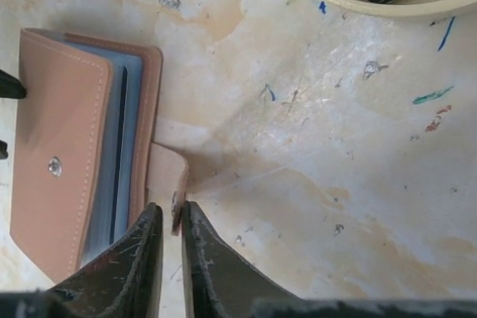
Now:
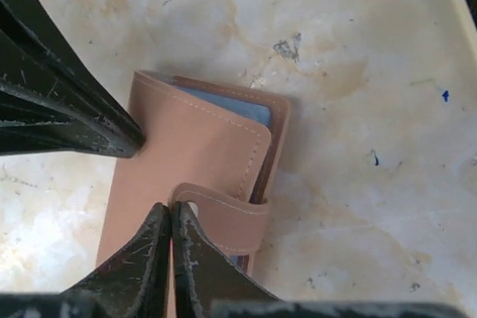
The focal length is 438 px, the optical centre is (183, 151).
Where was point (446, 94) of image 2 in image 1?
[322, 5]
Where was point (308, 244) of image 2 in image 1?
[229, 199]
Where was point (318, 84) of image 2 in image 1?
[203, 28]
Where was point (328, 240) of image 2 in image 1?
[246, 191]
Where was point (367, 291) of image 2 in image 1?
[294, 241]
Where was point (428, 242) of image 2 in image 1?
[340, 176]
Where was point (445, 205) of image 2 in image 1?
[348, 130]
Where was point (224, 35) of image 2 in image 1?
[117, 2]
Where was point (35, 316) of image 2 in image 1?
on the gripper
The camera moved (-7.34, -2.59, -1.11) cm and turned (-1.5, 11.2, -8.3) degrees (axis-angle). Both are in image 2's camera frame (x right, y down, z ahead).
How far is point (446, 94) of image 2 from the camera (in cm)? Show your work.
Same point in image 1: (322, 5)
Lens distortion: small
With the camera's turn undone = (322, 5) rotated by (1.5, -11.2, 8.3) degrees = (253, 14)
Disparity in x = 253 - 446 = -193 px
Pixels from centre = 253 - 183 = 70 px
Depth = (focal length * move right - pixels from centre * move ahead) / disparity = (438 * (-7.34) - 70 * (-1.11)) / (-193) = (-3214.92 - (-77.7)) / (-193) = -3137.22 / (-193) = 16.3 cm
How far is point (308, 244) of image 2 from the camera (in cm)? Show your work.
Same point in image 1: (229, 199)
Lens distortion: small
With the camera's turn undone = (229, 199) rotated by (1.5, -11.2, 8.3) degrees = (137, 187)
Disparity in x = 137 - 308 = -171 px
Pixels from centre = 137 - 183 = -46 px
Depth = (focal length * move right - pixels from centre * move ahead) / disparity = (438 * (-7.34) - (-46) * (-1.11)) / (-171) = (-3214.92 - 51.06) / (-171) = -3265.98 / (-171) = 19.1 cm
